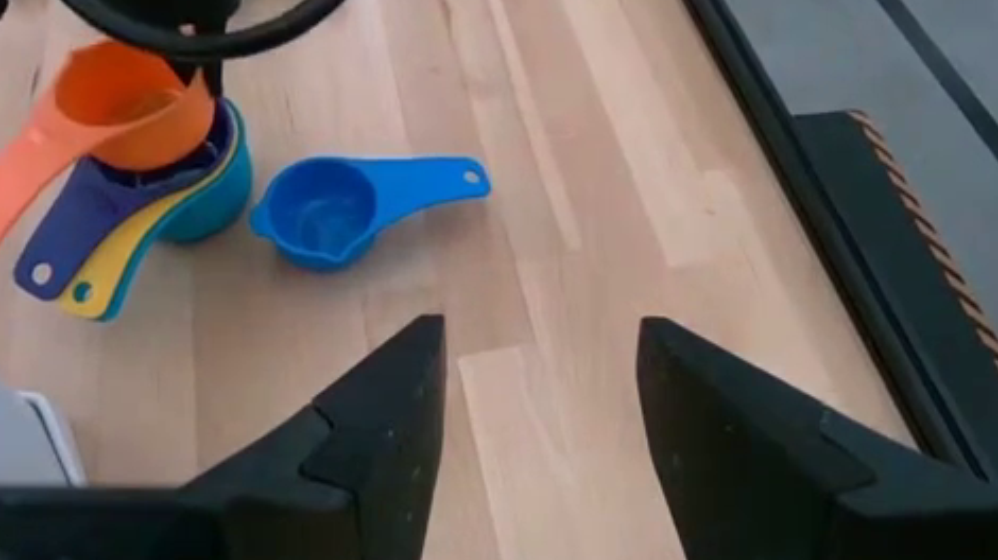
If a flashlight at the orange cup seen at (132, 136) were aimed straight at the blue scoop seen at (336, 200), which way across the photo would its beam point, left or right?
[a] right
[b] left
[a]

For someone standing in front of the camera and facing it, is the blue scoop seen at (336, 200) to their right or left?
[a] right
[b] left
[a]

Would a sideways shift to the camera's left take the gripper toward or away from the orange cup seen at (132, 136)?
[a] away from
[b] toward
[b]

